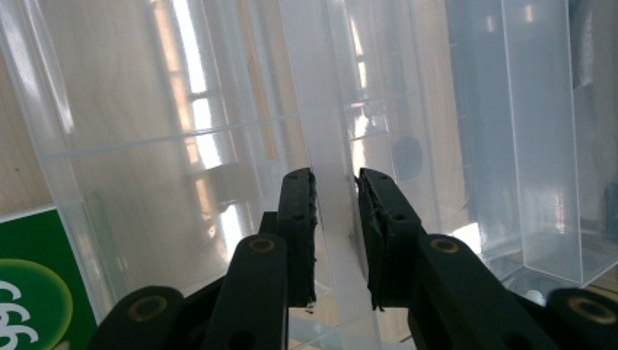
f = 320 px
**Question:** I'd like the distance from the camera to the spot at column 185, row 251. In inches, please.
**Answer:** Looks like 8.9 inches.

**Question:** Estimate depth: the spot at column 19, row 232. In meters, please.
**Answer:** It's about 0.145 meters away.

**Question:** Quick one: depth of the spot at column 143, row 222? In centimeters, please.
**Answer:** Its depth is about 21.9 centimeters.

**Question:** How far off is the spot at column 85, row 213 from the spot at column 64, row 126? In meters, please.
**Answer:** About 0.061 meters.

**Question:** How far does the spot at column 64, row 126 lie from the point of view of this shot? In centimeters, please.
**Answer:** 21.0 centimeters from the camera.

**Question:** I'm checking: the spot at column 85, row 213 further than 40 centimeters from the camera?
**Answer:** No.

